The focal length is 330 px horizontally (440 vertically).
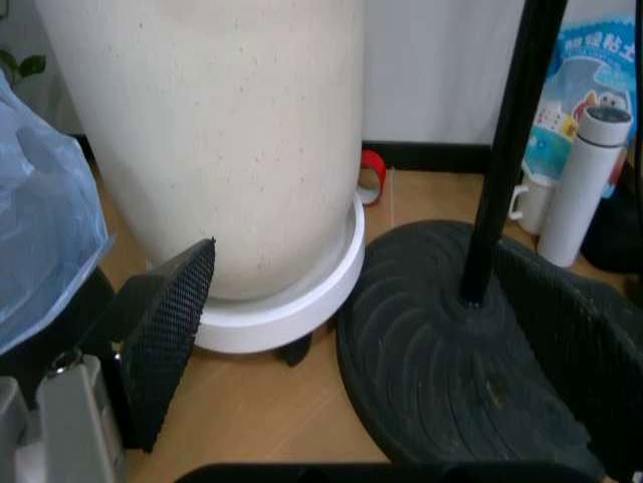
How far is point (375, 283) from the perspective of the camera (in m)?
0.556

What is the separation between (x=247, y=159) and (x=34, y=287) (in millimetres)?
208

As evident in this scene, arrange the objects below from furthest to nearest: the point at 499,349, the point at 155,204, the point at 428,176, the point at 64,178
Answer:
the point at 428,176, the point at 499,349, the point at 155,204, the point at 64,178

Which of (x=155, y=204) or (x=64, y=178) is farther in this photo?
(x=155, y=204)

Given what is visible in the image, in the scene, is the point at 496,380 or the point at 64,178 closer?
the point at 64,178

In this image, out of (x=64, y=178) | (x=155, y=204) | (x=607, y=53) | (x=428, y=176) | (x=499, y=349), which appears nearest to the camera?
(x=64, y=178)

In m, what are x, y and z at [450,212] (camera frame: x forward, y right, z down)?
(0.754, 0.313, -0.054)

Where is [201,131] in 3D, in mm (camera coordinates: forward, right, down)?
(323, -116, -84)

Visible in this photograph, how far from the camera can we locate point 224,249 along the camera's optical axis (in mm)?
395

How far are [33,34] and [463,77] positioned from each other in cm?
113.5

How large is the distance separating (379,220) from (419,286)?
9.18 inches

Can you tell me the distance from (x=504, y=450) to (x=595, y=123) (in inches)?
16.28

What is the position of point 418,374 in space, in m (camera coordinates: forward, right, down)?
(0.451, 0.142, 0.138)

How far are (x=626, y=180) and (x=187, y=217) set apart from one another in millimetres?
735

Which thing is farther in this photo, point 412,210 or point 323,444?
point 412,210

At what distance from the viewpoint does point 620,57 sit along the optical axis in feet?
1.942

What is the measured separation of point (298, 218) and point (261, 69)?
14.3cm

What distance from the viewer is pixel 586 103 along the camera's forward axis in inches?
23.92

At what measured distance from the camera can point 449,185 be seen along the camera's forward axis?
2.698 ft

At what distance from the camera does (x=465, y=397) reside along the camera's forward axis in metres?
0.429

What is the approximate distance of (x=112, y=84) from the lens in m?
0.314

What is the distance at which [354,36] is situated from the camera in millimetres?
363

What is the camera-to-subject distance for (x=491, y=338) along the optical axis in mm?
471
